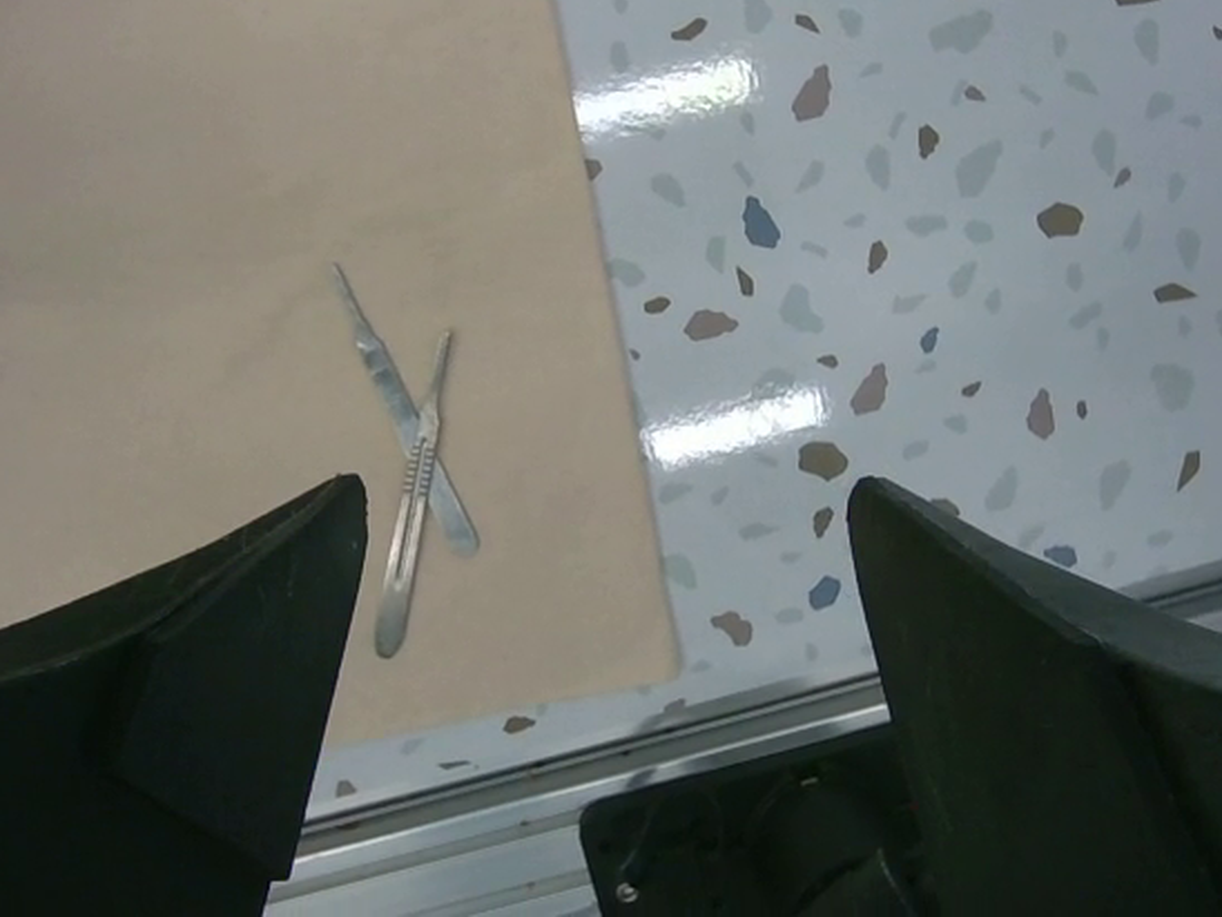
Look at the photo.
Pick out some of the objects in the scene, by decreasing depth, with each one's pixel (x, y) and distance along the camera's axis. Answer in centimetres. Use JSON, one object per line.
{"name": "silver metal scalpel", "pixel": [398, 585], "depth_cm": 35.5}
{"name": "silver metal scalpel", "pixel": [460, 532], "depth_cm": 35.4}

